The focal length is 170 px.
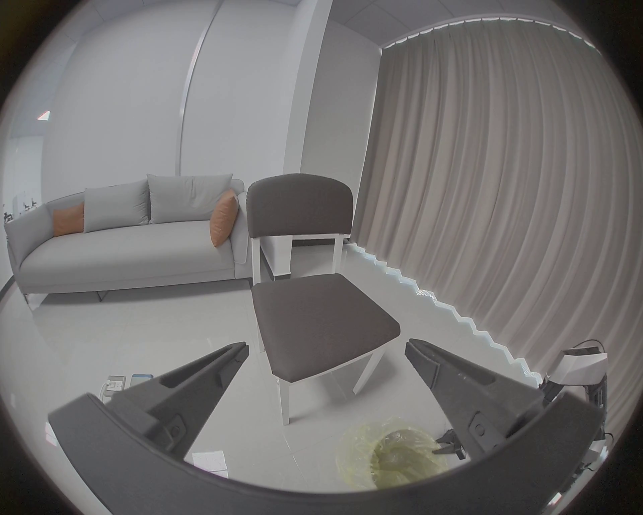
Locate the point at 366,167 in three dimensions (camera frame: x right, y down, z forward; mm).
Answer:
(568, -1164, 2032)

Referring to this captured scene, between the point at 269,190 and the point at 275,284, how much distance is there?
0.314 m

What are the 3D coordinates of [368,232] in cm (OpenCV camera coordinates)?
(58.7, -32.9, 214.6)

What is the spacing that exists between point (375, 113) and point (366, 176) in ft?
2.764

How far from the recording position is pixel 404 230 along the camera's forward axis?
66.07 inches

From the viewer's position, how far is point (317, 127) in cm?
159.0

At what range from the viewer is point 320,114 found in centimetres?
153.6

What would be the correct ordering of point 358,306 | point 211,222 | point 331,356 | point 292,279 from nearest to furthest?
1. point 331,356
2. point 358,306
3. point 292,279
4. point 211,222

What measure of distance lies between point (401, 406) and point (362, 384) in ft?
0.774

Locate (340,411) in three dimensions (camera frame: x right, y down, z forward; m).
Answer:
(0.075, 0.627, 0.566)

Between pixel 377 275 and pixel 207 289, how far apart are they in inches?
61.33

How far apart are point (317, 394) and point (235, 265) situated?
0.875 m

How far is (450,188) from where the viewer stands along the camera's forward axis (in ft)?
4.006

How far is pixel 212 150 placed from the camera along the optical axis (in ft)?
4.117

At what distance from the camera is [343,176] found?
6.583 feet

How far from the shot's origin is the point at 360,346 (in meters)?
0.393

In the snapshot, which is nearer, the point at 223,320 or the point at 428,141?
the point at 223,320

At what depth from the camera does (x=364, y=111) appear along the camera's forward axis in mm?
1726

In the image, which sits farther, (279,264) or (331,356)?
(279,264)

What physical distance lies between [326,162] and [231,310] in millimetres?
1759

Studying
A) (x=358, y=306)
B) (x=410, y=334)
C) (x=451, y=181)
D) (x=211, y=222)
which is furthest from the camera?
(x=451, y=181)

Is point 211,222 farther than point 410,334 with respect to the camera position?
No

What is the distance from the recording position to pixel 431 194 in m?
1.361
